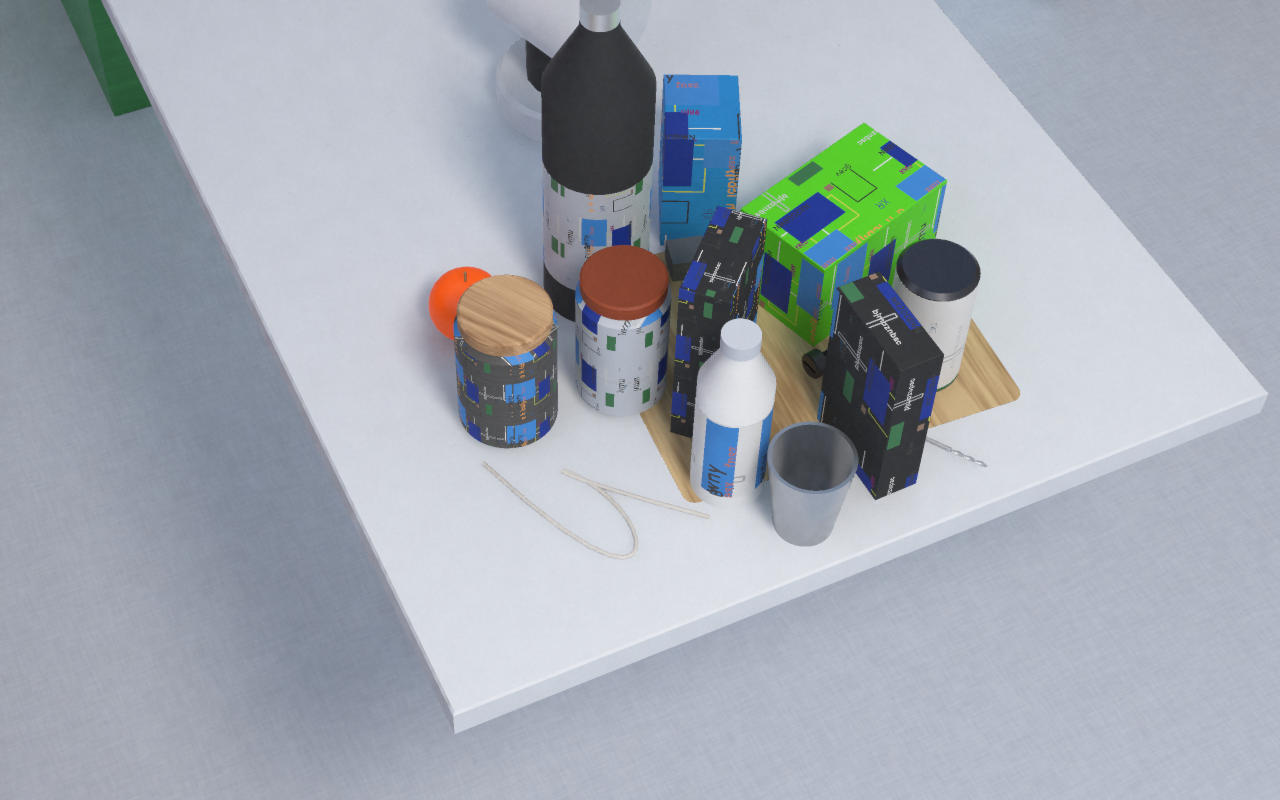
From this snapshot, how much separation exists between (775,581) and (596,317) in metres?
0.243

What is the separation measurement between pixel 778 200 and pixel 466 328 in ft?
0.986

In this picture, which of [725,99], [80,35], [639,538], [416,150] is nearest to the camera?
[639,538]

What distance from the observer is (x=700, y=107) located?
1.716m

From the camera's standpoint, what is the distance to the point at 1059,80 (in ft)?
9.812

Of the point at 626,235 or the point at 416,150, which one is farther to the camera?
the point at 416,150

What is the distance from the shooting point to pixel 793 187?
170.7 centimetres

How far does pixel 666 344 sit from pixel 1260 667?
3.518 ft

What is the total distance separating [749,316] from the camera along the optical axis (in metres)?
1.627

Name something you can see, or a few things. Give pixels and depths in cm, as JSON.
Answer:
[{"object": "cup", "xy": [810, 469], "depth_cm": 160.2}]

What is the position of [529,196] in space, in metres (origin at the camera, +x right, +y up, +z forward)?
(-0.097, 0.179, 1.826)

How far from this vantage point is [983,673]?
7.748 ft

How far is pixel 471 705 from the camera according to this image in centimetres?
150.3

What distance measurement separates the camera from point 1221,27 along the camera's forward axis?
10.083 feet

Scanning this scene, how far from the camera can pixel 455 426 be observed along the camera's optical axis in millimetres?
1663

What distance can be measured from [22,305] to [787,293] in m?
1.326

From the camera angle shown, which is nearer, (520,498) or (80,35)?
(520,498)

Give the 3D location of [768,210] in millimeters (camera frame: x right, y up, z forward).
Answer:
(105, 154, 1690)
